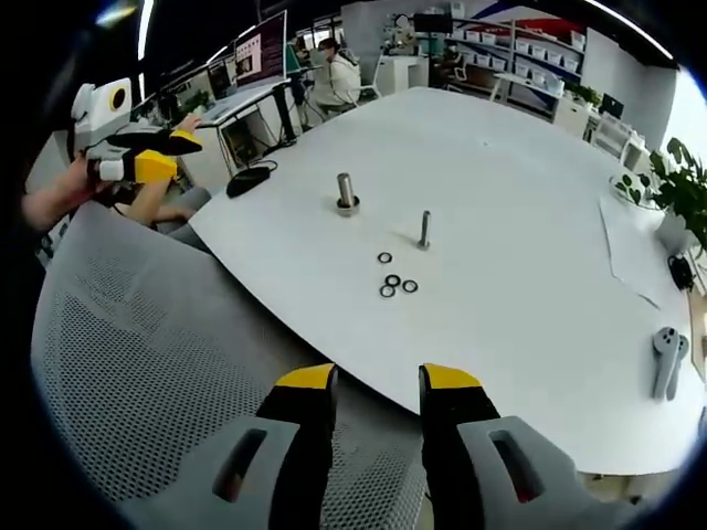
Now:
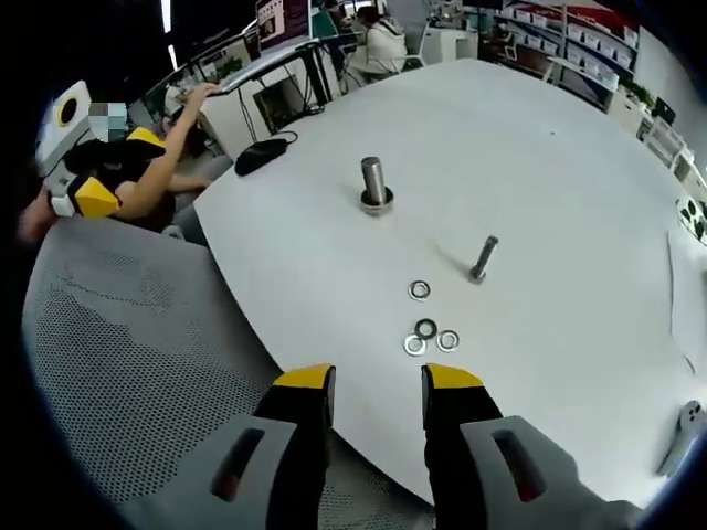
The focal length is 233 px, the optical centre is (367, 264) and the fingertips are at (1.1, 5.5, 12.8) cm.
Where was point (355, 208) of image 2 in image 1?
[331, 212]
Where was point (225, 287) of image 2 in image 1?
[233, 279]
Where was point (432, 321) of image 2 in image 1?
[396, 276]
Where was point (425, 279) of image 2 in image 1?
[388, 251]
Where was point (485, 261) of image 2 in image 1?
[425, 229]
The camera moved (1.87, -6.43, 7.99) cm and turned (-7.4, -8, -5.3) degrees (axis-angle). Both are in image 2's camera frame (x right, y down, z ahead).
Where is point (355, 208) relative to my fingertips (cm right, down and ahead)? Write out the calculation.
Match in image 1: (331, 212)
Lens distortion: small
Without the rotation = (331, 212) rotated by (7.4, 8, 5.3) degrees = (370, 178)
Shift in y = 178 − 208 = -30 px
Pixels from centre = 178 − 264 = -86 px
Depth = (focal length × move down − pixels from centre × move ahead) ÷ shift = (233 × (-6.43) − (-86) × 7.99) ÷ (-30) = (-1498.19 − (-687.14)) ÷ (-30) = -811.05 ÷ (-30) = 27.0 cm
Right of the camera ≈ -1.5 cm
Down from the camera ≈ -6.7 cm
Offset = (right, down, depth) − fingertips = (-1.5, -6.7, 27.0) − (1.1, 5.5, 12.8) = (-2.6, -12.2, 14.2) cm
Between the fingers? no
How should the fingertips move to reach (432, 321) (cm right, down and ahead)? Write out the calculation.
Match in image 1: (396, 276)
Lens distortion: small
Without the rotation = (396, 276) rotated by (7.4, 8, 5.3) degrees = (430, 250)
Shift in y = 250 − 321 = -71 px
Pixels from centre = 250 − 264 = -14 px
Depth = (focal length × move down − pixels from centre × move ahead) ÷ shift = (233 × (-6.43) − (-14) × 7.99) ÷ (-71) = (-1498.19 − (-111.86)) ÷ (-71) = -1386.33 ÷ (-71) = 19.5 cm
Right of the camera ≈ 5.7 cm
Down from the camera ≈ 5.1 cm
Offset = (right, down, depth) − fingertips = (5.7, 5.1, 19.5) − (1.1, 5.5, 12.8) = (4.6, -0.4, 6.7) cm
Between the fingers? no
